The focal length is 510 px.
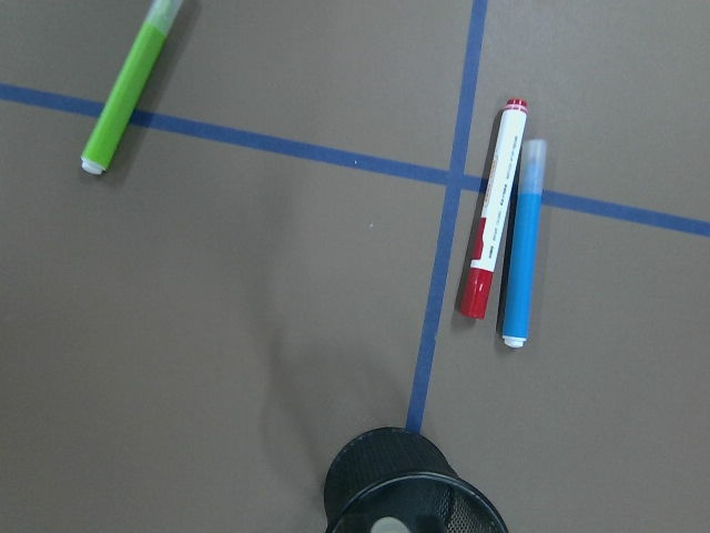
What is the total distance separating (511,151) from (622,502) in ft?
0.788

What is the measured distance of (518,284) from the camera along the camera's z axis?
327mm

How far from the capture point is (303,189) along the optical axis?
334 mm

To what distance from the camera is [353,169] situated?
337mm

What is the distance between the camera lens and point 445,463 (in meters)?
0.303

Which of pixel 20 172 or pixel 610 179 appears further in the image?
pixel 610 179

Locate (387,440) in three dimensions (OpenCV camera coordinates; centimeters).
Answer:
(2.0, 10.3, 30.9)

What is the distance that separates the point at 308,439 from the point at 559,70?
29.7 centimetres

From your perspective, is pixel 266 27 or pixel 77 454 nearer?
pixel 77 454

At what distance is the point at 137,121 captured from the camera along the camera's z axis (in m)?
0.330

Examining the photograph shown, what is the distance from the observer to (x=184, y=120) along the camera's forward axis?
0.332m

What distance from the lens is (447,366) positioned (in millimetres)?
333

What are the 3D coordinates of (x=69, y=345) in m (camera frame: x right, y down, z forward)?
(-0.176, 0.048, 0.318)

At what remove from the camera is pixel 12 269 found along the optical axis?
1.044ft

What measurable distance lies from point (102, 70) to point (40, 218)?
102 mm

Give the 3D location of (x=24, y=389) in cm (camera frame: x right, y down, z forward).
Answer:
(-20.2, 7.4, 31.4)

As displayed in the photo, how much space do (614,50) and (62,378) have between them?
0.421 m

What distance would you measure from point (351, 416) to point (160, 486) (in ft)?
0.408

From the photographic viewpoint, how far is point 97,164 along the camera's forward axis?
316 mm

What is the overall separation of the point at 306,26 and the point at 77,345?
252 mm
